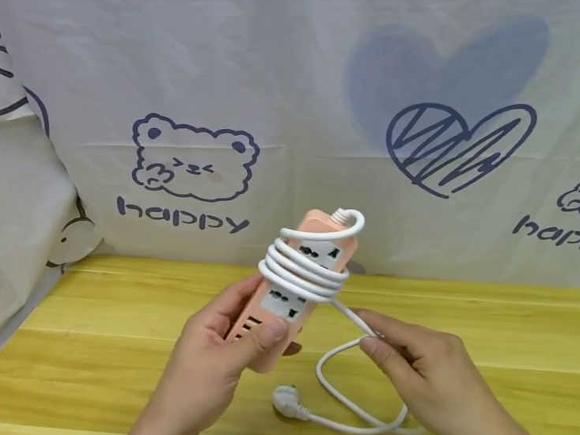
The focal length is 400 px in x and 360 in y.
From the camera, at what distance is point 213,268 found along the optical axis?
28.71 inches

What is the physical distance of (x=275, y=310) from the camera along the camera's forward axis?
0.336 m

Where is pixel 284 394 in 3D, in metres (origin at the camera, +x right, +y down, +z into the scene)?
(-0.006, 0.248, 0.517)

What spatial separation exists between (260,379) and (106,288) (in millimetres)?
316

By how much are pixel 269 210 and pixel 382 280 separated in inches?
10.27

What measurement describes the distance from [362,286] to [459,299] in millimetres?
166

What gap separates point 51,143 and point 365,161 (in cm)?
43.5

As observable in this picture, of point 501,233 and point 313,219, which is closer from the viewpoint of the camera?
point 313,219

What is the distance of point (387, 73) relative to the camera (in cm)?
43.9

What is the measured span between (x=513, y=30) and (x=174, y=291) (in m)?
0.627

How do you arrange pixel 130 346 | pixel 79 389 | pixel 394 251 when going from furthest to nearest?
pixel 394 251 > pixel 130 346 > pixel 79 389

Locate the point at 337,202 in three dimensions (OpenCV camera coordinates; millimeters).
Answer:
(72, -25, 597)

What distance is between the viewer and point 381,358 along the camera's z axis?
1.172 ft

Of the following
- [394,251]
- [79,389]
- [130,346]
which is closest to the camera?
[79,389]

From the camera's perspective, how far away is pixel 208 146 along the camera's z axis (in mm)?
545

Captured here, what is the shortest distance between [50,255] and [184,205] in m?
0.248

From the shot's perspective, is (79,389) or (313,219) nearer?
(313,219)

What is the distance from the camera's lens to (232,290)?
35.3 cm

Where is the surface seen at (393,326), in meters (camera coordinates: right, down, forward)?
(0.093, 0.109, 0.360)

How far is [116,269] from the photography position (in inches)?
28.80

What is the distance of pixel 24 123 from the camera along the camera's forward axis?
0.523 m

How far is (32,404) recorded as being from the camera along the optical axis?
0.526 metres
